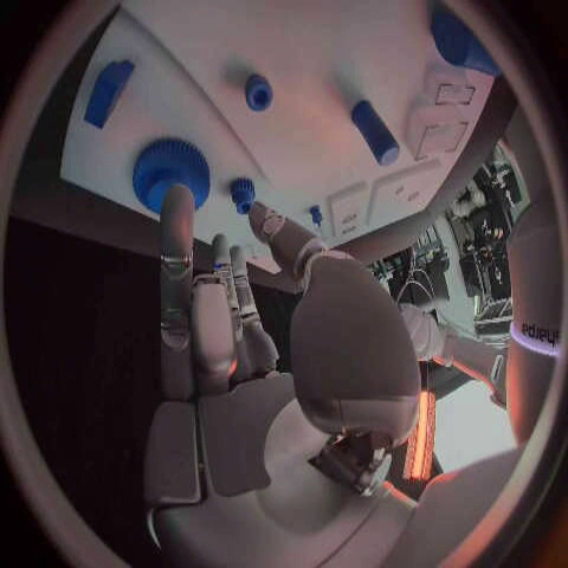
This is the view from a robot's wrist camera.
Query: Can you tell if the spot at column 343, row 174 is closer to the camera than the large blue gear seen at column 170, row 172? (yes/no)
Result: No.
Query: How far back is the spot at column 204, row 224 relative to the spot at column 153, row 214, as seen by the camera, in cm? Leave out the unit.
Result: 4.2
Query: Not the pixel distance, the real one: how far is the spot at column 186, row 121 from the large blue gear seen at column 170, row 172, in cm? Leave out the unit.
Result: 2.9
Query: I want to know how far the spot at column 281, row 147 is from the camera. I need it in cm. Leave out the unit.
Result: 10.1
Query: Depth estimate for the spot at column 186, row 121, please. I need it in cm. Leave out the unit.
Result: 6.5
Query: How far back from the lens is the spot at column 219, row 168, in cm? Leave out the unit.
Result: 10.7
